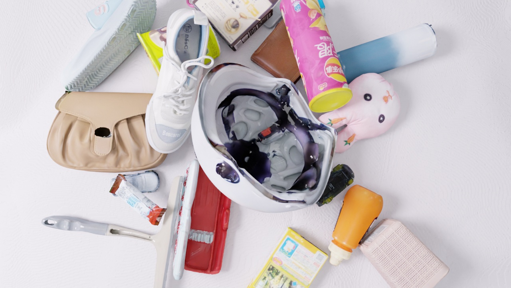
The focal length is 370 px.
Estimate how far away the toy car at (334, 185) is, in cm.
67.3
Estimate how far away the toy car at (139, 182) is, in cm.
68.1
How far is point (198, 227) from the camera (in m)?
0.59
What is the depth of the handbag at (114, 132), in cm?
65.6
